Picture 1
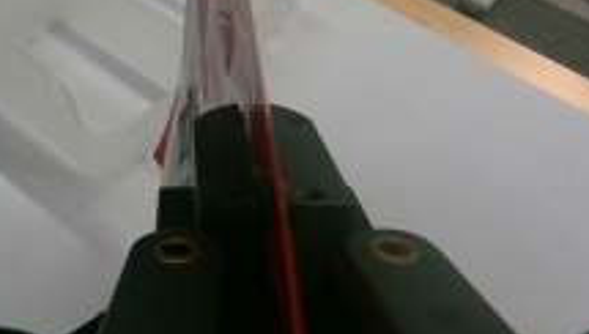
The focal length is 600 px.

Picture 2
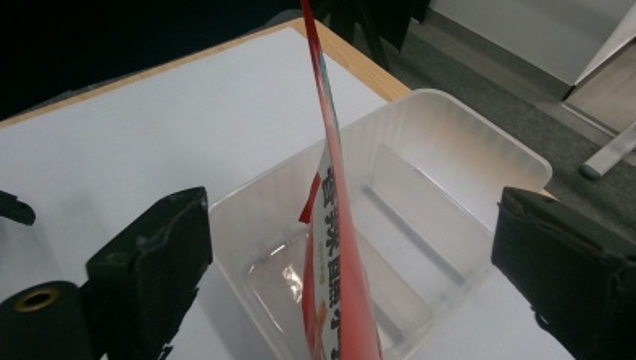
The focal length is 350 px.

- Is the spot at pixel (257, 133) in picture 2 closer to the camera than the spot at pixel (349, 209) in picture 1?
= No.
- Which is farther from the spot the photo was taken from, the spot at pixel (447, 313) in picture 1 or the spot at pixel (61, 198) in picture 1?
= spot at pixel (61, 198) in picture 1
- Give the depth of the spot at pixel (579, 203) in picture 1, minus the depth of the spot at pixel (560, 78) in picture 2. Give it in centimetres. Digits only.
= -102.6
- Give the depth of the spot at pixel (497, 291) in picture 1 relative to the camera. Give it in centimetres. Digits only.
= 35.1
